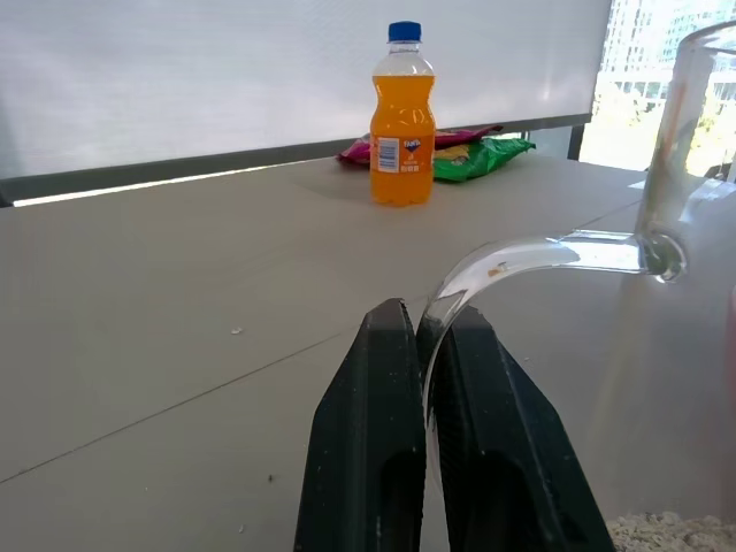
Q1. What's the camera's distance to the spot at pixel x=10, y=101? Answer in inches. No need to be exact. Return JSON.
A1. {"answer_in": 21}

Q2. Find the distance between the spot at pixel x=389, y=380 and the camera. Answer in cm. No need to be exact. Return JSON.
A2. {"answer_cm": 7}

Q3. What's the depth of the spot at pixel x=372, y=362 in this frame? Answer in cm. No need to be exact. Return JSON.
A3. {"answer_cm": 7}

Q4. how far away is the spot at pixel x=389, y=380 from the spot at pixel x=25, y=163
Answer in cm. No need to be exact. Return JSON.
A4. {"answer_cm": 66}

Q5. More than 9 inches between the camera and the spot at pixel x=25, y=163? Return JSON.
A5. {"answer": true}

